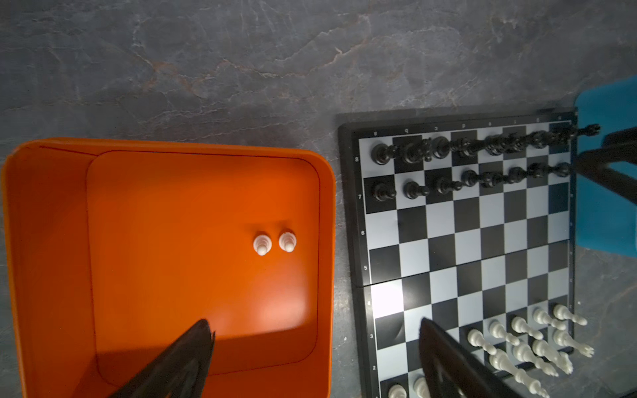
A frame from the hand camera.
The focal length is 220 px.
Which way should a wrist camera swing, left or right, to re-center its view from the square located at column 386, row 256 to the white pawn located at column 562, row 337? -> right
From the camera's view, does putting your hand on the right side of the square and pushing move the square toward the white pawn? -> no
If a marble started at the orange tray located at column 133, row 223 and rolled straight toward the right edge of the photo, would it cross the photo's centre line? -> yes
